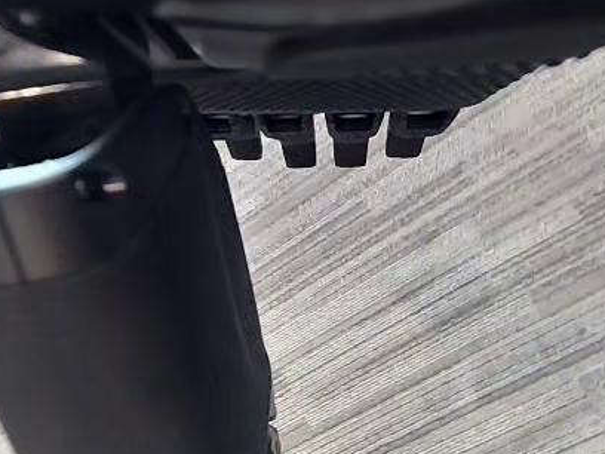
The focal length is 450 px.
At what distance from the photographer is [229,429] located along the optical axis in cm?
5.7

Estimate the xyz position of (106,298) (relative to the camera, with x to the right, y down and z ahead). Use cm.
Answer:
(-1.9, 0.7, 4.4)

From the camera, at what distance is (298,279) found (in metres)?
0.613

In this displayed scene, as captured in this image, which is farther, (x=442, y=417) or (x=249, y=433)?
(x=442, y=417)

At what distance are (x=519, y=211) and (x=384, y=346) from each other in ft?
0.765

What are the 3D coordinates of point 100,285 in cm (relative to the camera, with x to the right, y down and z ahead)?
(-2.0, 0.6, 4.3)

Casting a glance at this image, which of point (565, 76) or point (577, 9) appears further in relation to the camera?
point (565, 76)

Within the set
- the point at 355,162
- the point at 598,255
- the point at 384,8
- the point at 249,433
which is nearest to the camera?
the point at 384,8

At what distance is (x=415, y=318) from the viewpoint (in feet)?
1.843

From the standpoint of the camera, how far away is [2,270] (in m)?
0.041

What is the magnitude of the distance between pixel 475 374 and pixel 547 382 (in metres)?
0.078

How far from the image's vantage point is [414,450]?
0.555 metres

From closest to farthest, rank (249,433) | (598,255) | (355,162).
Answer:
(249,433) < (355,162) < (598,255)

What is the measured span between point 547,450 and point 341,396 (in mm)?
243

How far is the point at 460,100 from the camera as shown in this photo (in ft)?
0.224

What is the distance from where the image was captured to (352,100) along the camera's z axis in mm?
61

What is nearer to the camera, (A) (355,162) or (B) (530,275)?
(A) (355,162)

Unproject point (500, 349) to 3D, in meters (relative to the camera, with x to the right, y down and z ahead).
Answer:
(0.236, 0.146, 0.531)

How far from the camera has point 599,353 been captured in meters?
0.499

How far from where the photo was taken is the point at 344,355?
1.928ft

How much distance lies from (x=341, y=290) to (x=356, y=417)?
0.541ft

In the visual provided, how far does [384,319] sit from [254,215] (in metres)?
0.231

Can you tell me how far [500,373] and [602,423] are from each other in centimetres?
11.4
